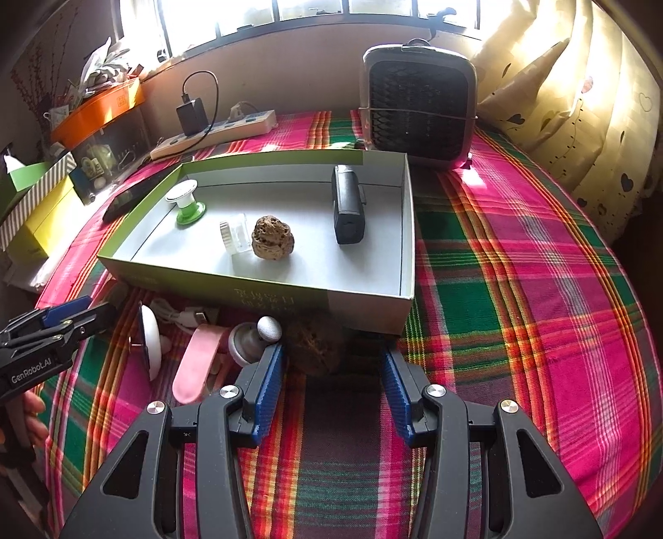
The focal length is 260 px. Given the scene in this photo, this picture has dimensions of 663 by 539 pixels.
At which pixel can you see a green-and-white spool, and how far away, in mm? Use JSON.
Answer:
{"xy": [186, 203], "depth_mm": 202}

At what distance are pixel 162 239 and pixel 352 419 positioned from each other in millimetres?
220

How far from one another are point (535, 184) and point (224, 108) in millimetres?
613

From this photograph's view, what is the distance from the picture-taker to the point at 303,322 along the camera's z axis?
118 mm

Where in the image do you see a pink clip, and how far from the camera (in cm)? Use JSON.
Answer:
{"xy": [194, 362], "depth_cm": 10.6}

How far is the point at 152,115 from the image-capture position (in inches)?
17.36

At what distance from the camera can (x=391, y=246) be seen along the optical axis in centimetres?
17.0

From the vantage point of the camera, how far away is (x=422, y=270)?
0.158 meters

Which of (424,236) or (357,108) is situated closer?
(424,236)

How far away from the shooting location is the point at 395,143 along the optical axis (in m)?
0.223

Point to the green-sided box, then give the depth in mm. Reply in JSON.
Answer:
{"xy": [265, 294], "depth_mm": 122}

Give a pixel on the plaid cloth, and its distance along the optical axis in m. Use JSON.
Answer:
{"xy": [518, 290], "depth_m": 0.140}

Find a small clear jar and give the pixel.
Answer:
(236,234)

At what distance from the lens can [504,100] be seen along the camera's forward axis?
11.60 inches

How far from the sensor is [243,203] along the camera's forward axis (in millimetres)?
221

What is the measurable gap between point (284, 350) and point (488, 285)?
133mm

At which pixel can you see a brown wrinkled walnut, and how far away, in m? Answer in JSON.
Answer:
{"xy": [317, 348], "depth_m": 0.110}

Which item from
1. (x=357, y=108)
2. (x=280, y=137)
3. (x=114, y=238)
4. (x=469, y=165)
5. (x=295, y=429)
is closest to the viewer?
(x=295, y=429)

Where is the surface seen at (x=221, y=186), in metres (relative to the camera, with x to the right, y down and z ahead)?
(-0.118, -0.099, 0.248)

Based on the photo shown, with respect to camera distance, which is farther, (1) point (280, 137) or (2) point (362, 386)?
(1) point (280, 137)

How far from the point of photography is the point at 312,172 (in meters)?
0.221

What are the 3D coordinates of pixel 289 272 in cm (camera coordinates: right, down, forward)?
(-2.6, -0.4, 16.4)

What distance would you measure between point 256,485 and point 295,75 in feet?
1.975
